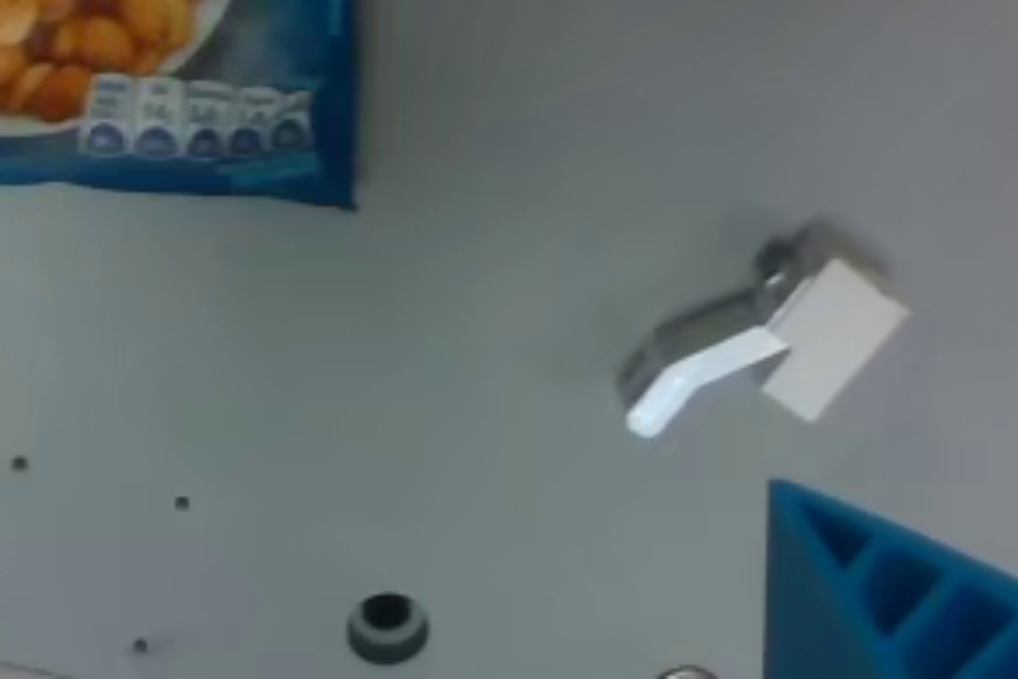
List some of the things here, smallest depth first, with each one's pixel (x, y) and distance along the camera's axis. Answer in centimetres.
1. small metal latch: [813, 313]; 42.6 cm
2. black rubber grommet: [386, 631]; 47.8 cm

